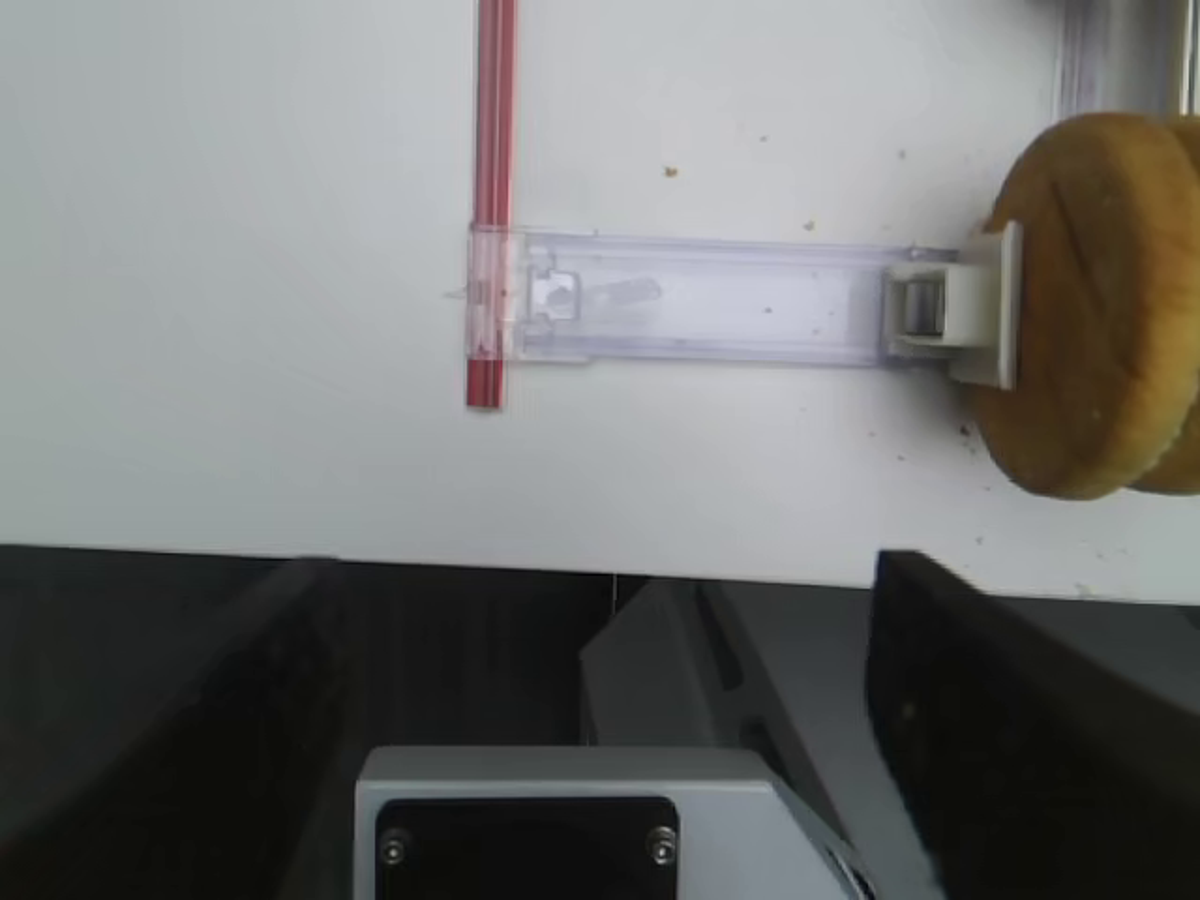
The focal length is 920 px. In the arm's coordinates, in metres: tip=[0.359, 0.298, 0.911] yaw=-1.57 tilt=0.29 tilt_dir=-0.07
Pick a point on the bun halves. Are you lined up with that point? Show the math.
Bun halves: at (1095, 310)
Going straight down, the gripper lands at: (589, 456)
Error right in the picture: about 0.105 m
Error up in the picture: about 0.041 m
Picture right, in the arm's axes = (cos(yaw), sin(yaw)) = (cos(-1.57), sin(-1.57)) = (0.001, -1.000)
Picture up, in the arm's axes = (-sin(yaw), cos(yaw)) = (1.000, 0.001)
Move = error right * picture right + error up * picture up = 0.105 * (0.001, -1.000) + 0.041 * (1.000, 0.001) = (0.041, -0.105) m
New position = tip + move = (0.359, 0.298) + (0.041, -0.105) = (0.400, 0.193) m
Distance to move = sqrt(0.041^2 + (-0.105)^2) = 0.113 m
Lined up (within 0.02 m)? 0.113 >= 0.02, so no
